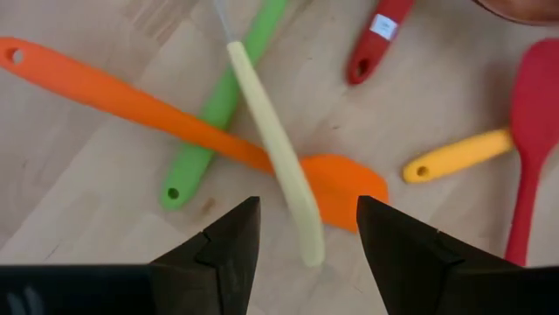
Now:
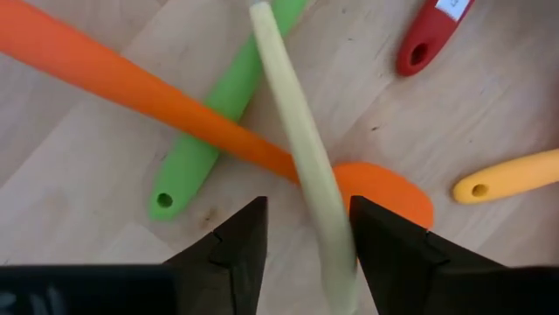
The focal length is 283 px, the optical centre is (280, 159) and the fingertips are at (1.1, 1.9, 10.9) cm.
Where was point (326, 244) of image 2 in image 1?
[297, 225]
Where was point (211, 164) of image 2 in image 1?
[207, 163]
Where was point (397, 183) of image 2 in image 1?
[359, 170]
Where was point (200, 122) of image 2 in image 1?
[197, 131]
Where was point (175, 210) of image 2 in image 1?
[181, 201]
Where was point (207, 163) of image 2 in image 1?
[203, 163]
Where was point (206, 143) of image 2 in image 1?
[202, 148]
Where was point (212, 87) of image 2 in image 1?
[204, 103]
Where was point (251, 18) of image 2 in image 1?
[228, 53]
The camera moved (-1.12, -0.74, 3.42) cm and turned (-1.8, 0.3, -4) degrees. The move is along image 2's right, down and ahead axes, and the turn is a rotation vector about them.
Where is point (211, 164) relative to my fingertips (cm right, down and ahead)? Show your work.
Match in image 1: (207, 163)
Lens distortion: small
With the camera's turn undone = (207, 163) rotated by (1.8, -0.3, 4) degrees = (206, 149)
Disparity in y = 149 - 164 = -15 px
Pixels from centre = 149 - 159 = -10 px
Depth = (focal length * move down - pixels from centre * move ahead) / disparity = (283 * (-0.74) - (-10) * 3.42) / (-15) = (-209.42 - (-34.2)) / (-15) = -175.22 / (-15) = 11.7 cm
Right of the camera = (x - centre x) * depth / focal length = (211 - 280) * 11.7 / 283 = -2.9 cm
Down from the camera = (y - centre y) * depth / focal length = (164 - 159) * 11.7 / 283 = 0.2 cm
Offset = (right, down, depth) - fingertips = (-2.9, 0.2, 11.7) - (1.1, 1.9, 10.9) = (-4.0, -1.7, 0.8) cm
Is that point where the fingertips would close? maybe
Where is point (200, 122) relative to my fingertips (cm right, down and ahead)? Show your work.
Match in image 1: (197, 131)
Lens distortion: small
With the camera's turn undone = (197, 131) rotated by (1.8, -0.3, 4) degrees = (198, 116)
Disparity in y = 116 - 122 = -6 px, too small to triangulate
Depth by eye ~ 9.8 cm
Right of the camera = (x - centre x) * depth / focal length = (200 - 280) * 9.8 / 283 = -2.8 cm
Down from the camera = (y - centre y) * depth / focal length = (122 - 159) * 9.8 / 283 = -1.3 cm
Offset = (right, down, depth) - fingertips = (-2.8, -1.3, 9.8) - (1.1, 1.9, 10.9) = (-3.9, -3.2, -1.1) cm
Is that point where the fingertips would close? no
